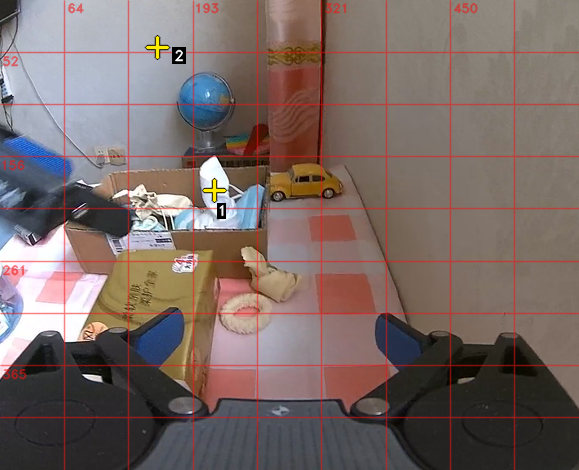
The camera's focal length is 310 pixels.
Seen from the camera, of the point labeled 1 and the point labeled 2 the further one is the point labeled 2.
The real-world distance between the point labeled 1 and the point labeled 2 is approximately 1.12 m.
